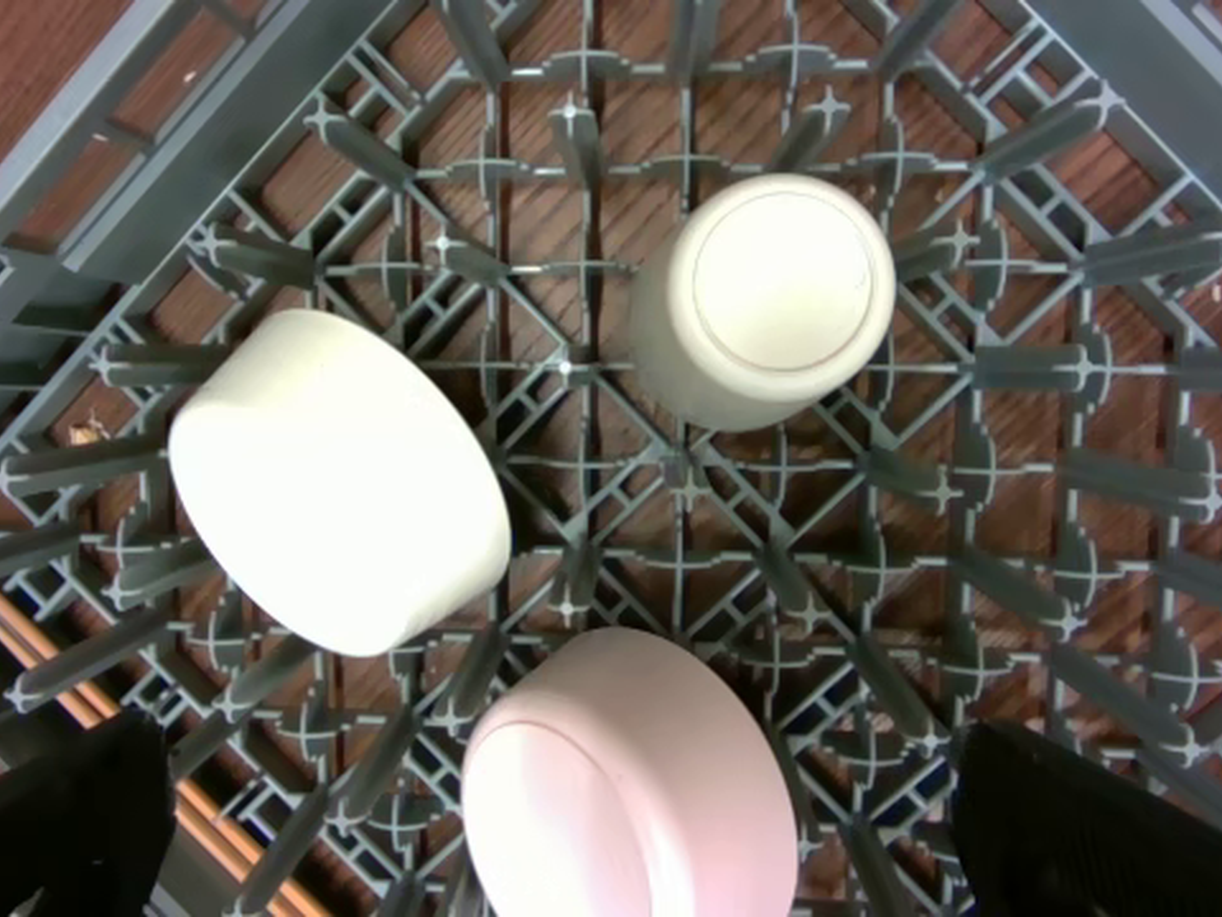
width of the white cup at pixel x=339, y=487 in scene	10.2 centimeters
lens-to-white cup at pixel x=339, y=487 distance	23.2 centimeters
